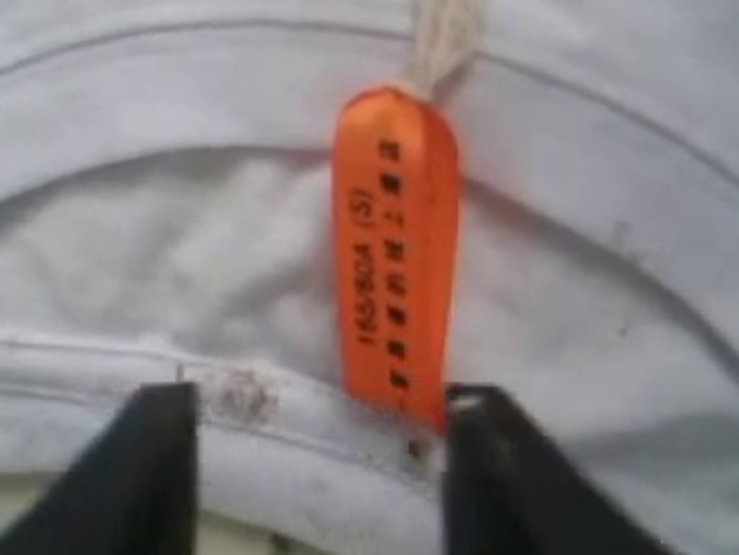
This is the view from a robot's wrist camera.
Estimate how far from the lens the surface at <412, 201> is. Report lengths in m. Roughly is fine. 0.15m.
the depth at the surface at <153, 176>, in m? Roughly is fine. 0.17m.
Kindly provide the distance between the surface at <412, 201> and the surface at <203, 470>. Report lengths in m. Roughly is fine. 0.06m.
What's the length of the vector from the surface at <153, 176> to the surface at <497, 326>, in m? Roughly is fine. 0.06m.
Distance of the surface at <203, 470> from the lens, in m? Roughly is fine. 0.18m.
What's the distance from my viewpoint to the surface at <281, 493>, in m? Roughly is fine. 0.18m.
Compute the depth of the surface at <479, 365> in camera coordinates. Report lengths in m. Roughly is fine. 0.17m.
